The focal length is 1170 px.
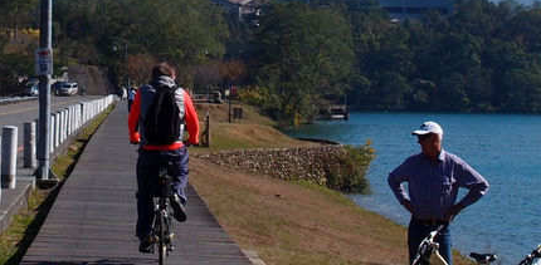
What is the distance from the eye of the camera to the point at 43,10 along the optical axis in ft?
65.2

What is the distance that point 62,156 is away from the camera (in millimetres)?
28596

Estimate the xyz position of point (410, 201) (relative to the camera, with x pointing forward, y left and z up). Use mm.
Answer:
(9465, -1118, -552)

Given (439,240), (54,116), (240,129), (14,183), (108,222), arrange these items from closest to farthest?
(439,240) → (108,222) → (14,183) → (54,116) → (240,129)

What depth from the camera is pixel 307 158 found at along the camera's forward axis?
5321 centimetres

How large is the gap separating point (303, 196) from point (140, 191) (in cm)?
2836

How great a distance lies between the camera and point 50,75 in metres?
19.3

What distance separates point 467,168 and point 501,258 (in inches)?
750

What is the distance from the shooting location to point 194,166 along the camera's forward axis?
120 ft

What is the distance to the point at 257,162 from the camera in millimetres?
47659

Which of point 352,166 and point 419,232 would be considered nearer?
point 419,232

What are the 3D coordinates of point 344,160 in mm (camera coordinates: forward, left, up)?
(54270, -3375, -1269)

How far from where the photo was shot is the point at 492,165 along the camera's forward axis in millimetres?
60006

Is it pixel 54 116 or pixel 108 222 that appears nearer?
pixel 108 222

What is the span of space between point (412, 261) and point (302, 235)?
1533 cm

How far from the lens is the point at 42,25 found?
19.7 meters

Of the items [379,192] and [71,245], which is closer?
[71,245]

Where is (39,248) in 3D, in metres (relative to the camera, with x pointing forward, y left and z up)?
(11.67, 2.33, -1.17)

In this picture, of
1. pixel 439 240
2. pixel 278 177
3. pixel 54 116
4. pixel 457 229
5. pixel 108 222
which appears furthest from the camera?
pixel 278 177

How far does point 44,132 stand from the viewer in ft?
64.6

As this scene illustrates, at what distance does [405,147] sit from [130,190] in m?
60.0

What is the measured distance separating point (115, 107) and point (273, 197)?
42.4m

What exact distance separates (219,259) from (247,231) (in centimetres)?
1026
